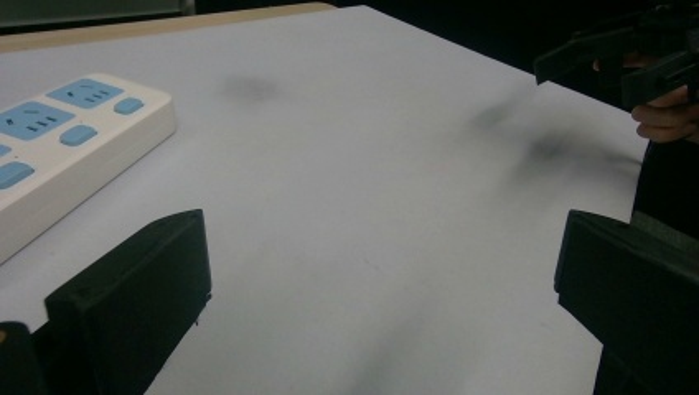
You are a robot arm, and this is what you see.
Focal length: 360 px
front-most of point [645, 257], the power strip at [56, 148] = point [645, 257]
point [595, 292]/point [256, 127] farther from lens = point [256, 127]
distance from camera to point [71, 264] (cm) = 18
viewer distance to point [622, 259] (cm) = 7
depth to point [348, 208] (cm) = 25
distance from point [256, 127] to point [71, 264] (cm) = 17
range to point [226, 300] (cm) = 18
